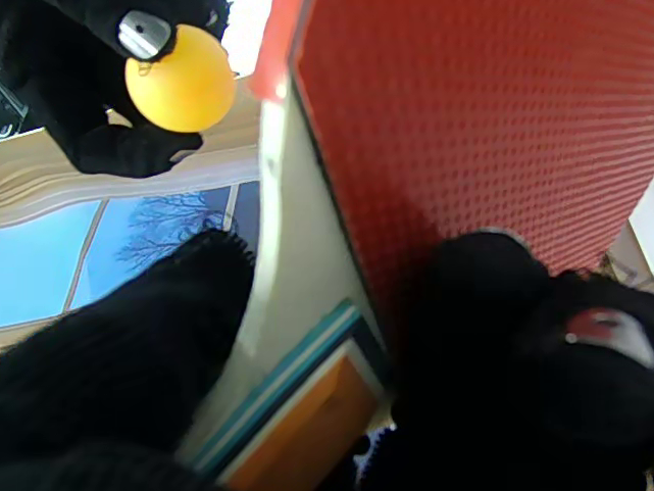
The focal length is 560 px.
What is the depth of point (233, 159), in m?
0.898
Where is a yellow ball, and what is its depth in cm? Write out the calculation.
Pixel: (184, 85)
Opposite edges: (141, 112), (226, 53)
Size in pixels = √((226 - 141)² + (112 - 53)²) = 103 px
Actual size ≈ 4.1 cm
Distance = focal length · actual size / size in pixels = 560 · 4.1 / 103 = 22.3 cm
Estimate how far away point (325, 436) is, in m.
0.084
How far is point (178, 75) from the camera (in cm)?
21.1
